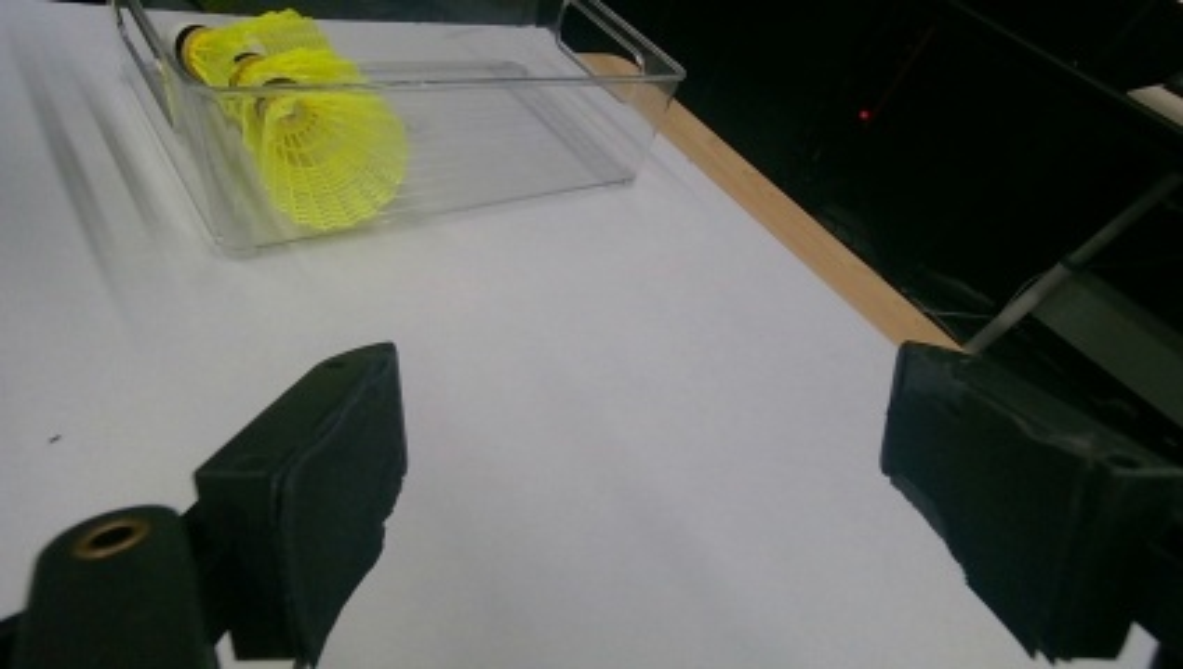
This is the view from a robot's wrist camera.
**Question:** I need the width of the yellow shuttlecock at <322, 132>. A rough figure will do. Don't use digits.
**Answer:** Fifty-five millimetres.

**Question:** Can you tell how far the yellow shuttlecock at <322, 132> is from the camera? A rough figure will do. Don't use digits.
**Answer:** Two hundred thirty-seven millimetres.

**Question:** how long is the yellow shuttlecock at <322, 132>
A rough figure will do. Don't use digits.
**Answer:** Eighty-one millimetres.

